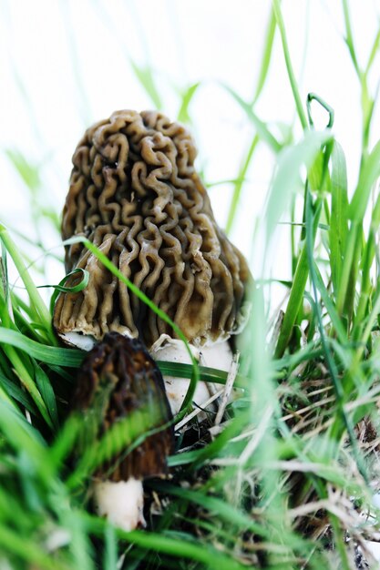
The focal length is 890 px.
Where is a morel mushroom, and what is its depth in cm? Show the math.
Pixel: (147, 239)
Edges: (117, 114), (177, 409)
Size in pixels = √((177 - 117)² + (409 - 114)²) = 301 px
Physical size ≈ 9.7 cm
Depth = focal length · physical size / size in pixels = 890 · 9.7 / 301 = 28.7 cm
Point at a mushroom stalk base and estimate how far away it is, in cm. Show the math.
Pixel: (182, 356)
Edges: (164, 378), (231, 352)
Size in pixels = √((231 - 164)² + (378 - 352)²) = 72 px
Physical size ≈ 2.3 cm
Depth = focal length · physical size / size in pixels = 890 · 2.3 / 72 = 28.4 cm
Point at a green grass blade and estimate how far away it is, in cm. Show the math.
Pixel: (338, 215)
Edges: (336, 295), (338, 144)
Size in pixels = √((338 - 336)² + (295 - 144)²) = 151 px
Physical size ≈ 4.3 cm
Depth = focal length · physical size / size in pixels = 890 · 4.3 / 151 = 25.3 cm
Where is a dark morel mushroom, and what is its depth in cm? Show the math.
Pixel: (108, 405)
Edges: (116, 332), (130, 529)
Size in pixels = √((130 - 116)² + (529 - 332)²) = 197 px
Physical size ≈ 5.1 cm
Depth = focal length · physical size / size in pixels = 890 · 5.1 / 197 = 23.0 cm
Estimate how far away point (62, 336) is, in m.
0.278
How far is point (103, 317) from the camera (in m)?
0.277
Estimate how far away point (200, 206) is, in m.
0.293
